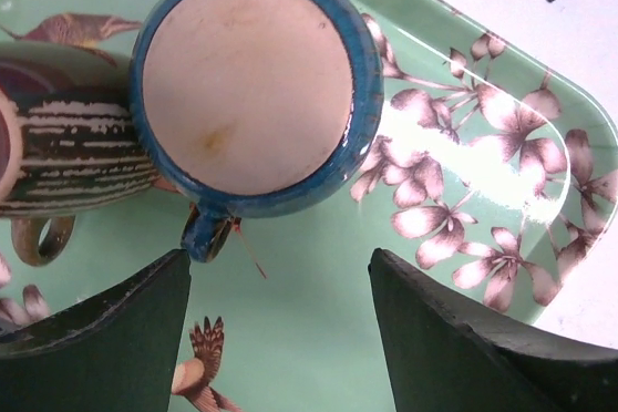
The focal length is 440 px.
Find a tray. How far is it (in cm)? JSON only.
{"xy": [304, 369], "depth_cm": 21.3}
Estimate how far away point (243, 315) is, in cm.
20.9
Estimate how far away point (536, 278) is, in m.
0.185
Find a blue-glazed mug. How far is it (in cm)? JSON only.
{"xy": [257, 82], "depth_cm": 12.6}
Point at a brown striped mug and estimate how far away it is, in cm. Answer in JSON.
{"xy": [30, 140], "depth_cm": 11.2}
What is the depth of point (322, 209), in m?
0.195
